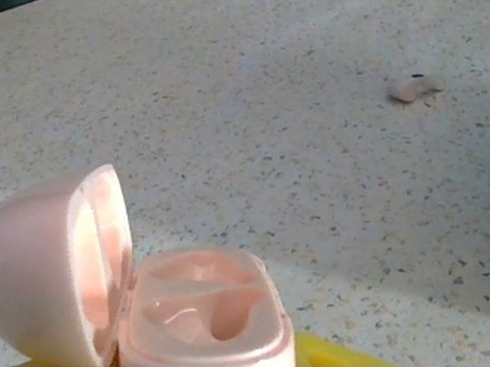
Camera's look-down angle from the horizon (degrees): 39
